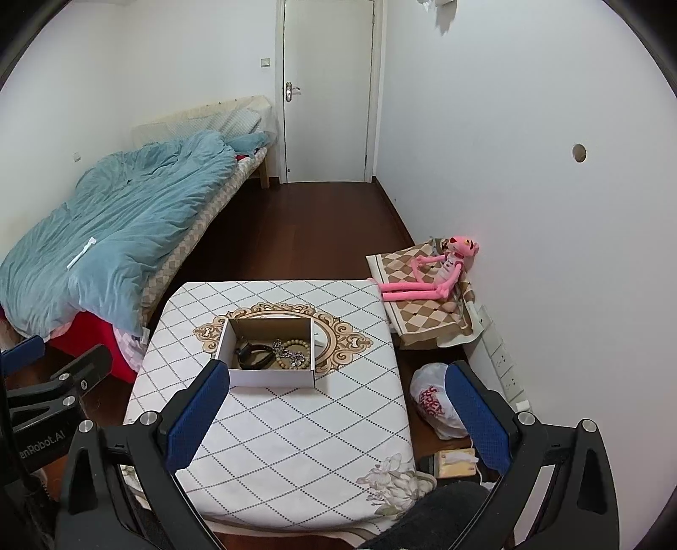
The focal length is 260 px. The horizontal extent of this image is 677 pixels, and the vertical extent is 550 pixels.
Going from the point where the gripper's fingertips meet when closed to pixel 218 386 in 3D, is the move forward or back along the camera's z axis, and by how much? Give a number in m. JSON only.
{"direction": "back", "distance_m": 0.032}

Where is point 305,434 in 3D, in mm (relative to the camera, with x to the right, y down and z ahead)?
(-54, 253, 395)

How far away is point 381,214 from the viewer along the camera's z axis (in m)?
1.996

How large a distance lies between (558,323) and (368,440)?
0.528m

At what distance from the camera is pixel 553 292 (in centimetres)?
48.6

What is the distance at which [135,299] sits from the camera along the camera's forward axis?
54.4 cm

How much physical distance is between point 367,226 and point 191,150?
1417mm

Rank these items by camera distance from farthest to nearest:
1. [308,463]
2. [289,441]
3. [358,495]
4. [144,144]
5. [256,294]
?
1. [144,144]
2. [256,294]
3. [289,441]
4. [308,463]
5. [358,495]

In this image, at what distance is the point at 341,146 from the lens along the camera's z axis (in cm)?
224.0

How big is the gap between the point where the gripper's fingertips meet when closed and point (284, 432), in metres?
0.354

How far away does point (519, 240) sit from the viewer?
0.612 metres

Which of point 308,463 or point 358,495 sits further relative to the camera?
point 308,463

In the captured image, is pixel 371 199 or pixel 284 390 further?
pixel 371 199

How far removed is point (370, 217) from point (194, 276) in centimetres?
132.3

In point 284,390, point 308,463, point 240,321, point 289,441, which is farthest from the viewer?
point 240,321

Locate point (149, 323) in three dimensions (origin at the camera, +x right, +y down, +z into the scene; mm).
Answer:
(-601, 114, 677)

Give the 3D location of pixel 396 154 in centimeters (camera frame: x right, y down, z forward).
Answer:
(44.3, -98.9, 172.5)

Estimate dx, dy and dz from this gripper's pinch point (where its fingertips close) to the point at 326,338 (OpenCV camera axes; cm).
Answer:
(-2.4, 7.3, 42.6)

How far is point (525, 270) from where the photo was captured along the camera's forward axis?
596 millimetres

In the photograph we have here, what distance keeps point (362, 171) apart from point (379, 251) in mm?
1266

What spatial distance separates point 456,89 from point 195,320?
1.271 meters

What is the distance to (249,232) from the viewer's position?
173.7 centimetres

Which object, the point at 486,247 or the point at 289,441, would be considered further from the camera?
the point at 486,247

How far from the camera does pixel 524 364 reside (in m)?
0.583

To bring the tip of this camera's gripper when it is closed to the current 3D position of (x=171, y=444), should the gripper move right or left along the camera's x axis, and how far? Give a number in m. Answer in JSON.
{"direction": "left", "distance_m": 0.053}

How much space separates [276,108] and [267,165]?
599 mm

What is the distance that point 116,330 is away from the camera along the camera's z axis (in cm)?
53.5
